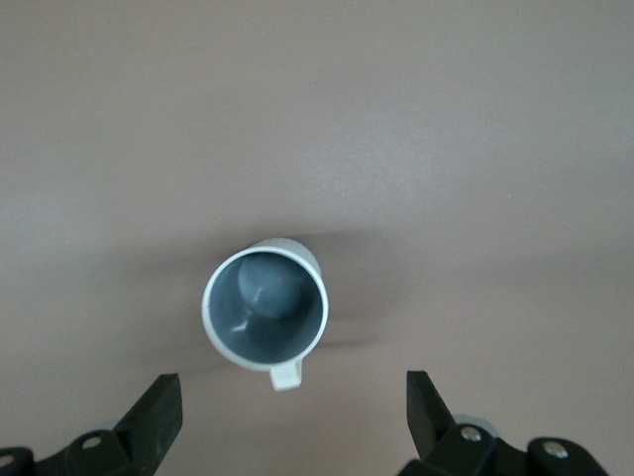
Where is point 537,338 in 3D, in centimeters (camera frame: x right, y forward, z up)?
(20.0, 34.9, -9.1)

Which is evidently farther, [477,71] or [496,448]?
[477,71]

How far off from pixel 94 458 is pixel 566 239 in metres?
0.372

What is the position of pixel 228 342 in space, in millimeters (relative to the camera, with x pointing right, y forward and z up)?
(-64, 270, -73)

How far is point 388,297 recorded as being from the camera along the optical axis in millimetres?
345

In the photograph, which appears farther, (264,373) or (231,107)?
(264,373)

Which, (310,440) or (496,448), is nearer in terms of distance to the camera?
(496,448)

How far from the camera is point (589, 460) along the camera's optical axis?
0.092 metres

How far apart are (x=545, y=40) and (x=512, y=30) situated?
0.095 feet

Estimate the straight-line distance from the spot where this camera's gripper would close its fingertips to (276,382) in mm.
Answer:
124

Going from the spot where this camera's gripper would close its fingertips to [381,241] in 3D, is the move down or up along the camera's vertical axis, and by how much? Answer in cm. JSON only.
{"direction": "up", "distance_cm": 5.8}

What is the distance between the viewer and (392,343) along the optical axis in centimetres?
35.0

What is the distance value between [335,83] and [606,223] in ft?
0.883

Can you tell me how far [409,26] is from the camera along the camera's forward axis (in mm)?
318

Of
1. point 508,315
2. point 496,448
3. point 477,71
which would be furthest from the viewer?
point 508,315

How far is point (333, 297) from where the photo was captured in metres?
0.345

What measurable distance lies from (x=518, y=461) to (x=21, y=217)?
1.325ft

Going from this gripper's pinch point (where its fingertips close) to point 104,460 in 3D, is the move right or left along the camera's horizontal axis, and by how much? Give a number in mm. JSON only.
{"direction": "left", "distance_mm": 43}

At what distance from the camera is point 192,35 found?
0.319 metres

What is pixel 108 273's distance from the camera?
1.125 ft

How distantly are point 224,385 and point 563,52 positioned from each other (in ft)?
1.367

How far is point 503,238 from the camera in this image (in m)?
0.339

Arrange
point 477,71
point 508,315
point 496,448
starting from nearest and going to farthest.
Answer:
point 496,448 < point 477,71 < point 508,315

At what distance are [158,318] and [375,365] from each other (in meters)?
0.203

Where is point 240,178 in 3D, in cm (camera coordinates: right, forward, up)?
(-6.9, 33.4, 5.3)

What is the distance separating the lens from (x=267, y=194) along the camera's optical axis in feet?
1.100

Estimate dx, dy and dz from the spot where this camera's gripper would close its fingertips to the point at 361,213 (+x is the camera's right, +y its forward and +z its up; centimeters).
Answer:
(4.7, 17.3, 8.2)
